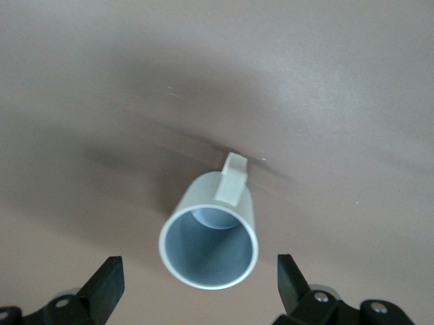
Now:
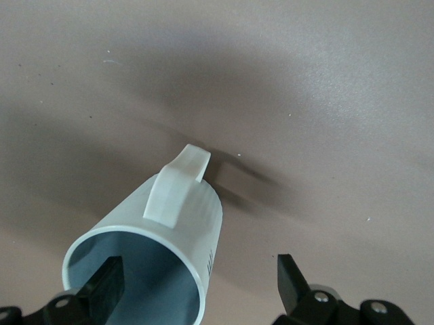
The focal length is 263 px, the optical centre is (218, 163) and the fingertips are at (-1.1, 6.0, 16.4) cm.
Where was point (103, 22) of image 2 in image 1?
[164, 66]
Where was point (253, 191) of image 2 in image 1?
[275, 185]
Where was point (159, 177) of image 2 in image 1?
[225, 174]
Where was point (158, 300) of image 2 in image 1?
[218, 259]
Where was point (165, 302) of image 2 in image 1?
[224, 258]
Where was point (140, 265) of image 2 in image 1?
[208, 236]
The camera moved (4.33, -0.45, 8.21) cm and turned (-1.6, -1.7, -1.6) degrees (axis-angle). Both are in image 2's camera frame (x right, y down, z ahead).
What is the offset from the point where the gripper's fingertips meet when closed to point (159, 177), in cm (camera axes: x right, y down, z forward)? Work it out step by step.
In image 1: (225, 174)
Lens distortion: small
With the camera's turn undone = (225, 174) rotated by (1.6, 1.7, 1.6) degrees = (233, 167)
Parallax in x = 233 - 159 = 74 px
Pixels from centre = 233 - 218 = 15 px
Depth = (focal length * move right - pixels from centre * move ahead) / parallax = (263 * 4.33 - 15 * 8.21) / 74 = (1138.79 - 123.15) / 74 = 1015.64 / 74 = 13.7 cm
Right of the camera = (x - centre x) * depth / focal length = (159 - 218) * 13.7 / 263 = -3.1 cm
Down from the camera = (y - centre y) * depth / focal length = (177 - 163) * 13.7 / 263 = 0.7 cm
Offset = (right, down, depth) - fingertips = (-3.1, 0.7, 13.7) - (-1.1, 6.0, 16.4) = (-2.0, -5.3, -2.7) cm
If I closed now, would that point be between the fingertips? no
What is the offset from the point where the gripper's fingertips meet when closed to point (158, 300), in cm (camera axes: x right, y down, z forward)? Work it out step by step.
In image 1: (218, 259)
Lens distortion: small
With the camera's turn undone = (218, 259) rotated by (1.6, 1.7, 1.6) degrees = (223, 251)
Parallax in x = 223 - 158 = 65 px
Pixels from centre = 223 - 218 = 5 px
Depth = (focal length * move right - pixels from centre * move ahead) / parallax = (263 * 4.33 - 5 * 8.21) / 65 = (1138.79 - 41.05) / 65 = 1097.74 / 65 = 16.9 cm
Right of the camera = (x - centre x) * depth / focal length = (158 - 218) * 16.9 / 263 = -3.9 cm
Down from the camera = (y - centre y) * depth / focal length = (300 - 163) * 16.9 / 263 = 8.8 cm
Offset = (right, down, depth) - fingertips = (-3.9, 8.8, 16.9) - (-1.1, 6.0, 16.4) = (-2.8, 2.8, 0.5) cm
If I closed now, would that point be between the fingertips? no
